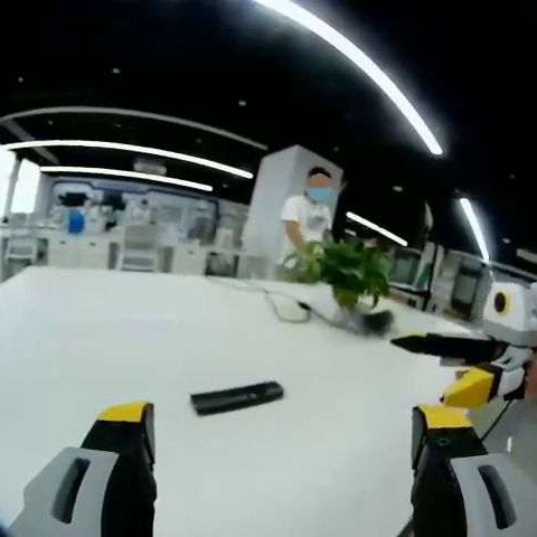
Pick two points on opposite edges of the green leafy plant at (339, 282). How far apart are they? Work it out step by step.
Actual size ≈ 21.0 cm
Endpoints: (338, 243), (340, 305)
Size in pixels = √((340 − 338)² + (305 − 243)²) = 62 px
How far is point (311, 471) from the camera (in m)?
0.21
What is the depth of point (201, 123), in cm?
308.8
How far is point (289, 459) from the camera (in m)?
0.23
